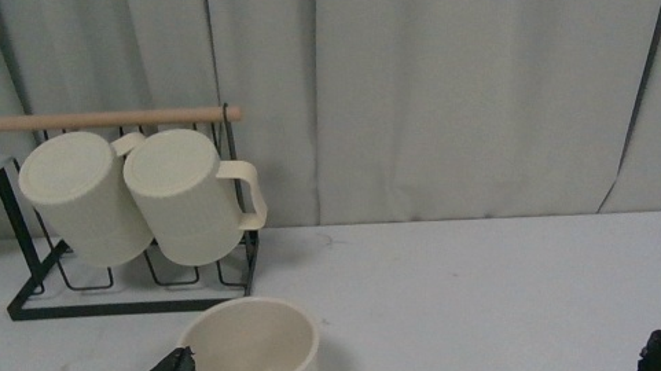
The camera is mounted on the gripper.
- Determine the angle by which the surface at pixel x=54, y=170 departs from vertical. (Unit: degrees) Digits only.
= 62
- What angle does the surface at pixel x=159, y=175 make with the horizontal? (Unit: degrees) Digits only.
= 29
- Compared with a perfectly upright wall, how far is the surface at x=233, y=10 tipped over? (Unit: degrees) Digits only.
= 6
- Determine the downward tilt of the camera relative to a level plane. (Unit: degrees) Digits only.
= 26
